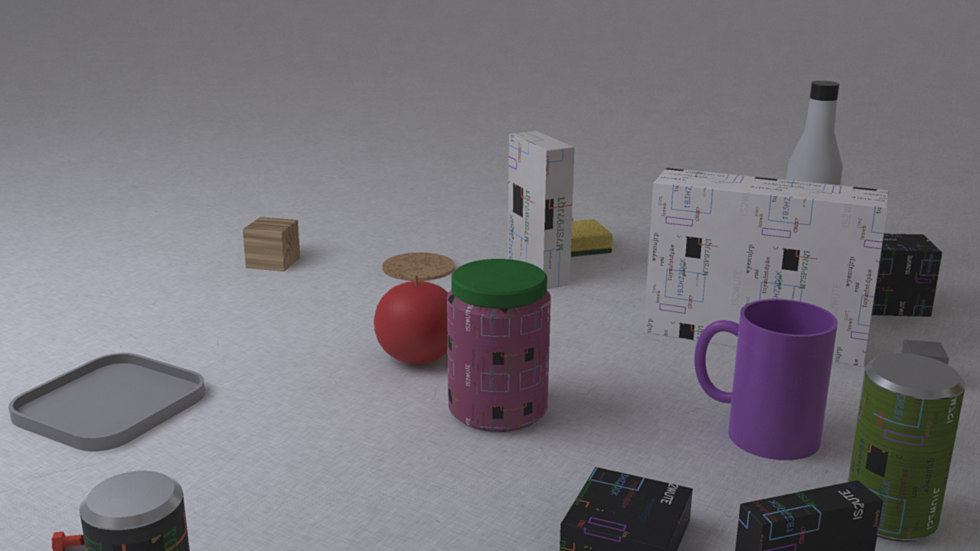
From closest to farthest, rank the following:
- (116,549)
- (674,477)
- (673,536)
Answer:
1. (116,549)
2. (673,536)
3. (674,477)

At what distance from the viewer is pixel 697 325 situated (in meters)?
1.057

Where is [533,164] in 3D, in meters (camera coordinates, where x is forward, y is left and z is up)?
(1.163, -0.048, 0.124)

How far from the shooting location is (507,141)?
72.59 inches

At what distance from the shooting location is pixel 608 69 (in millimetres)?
2534

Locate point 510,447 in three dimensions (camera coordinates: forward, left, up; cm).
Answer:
(86.5, -1.7, -14.3)

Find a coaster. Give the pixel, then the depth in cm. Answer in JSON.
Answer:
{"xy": [418, 265], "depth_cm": 125.0}

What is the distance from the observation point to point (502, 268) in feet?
2.915

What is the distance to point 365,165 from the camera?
168.9 centimetres

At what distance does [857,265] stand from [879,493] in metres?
0.301

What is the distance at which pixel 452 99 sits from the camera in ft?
7.157

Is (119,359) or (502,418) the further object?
(119,359)

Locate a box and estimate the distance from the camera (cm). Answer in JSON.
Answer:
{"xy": [906, 276], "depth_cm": 111.0}

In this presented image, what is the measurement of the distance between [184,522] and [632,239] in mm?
885

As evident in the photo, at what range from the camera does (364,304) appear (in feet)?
3.761

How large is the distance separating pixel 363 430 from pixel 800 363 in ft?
1.200

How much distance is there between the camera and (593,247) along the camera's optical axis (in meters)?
1.297

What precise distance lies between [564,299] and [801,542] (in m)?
0.534

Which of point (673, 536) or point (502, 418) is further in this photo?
point (502, 418)
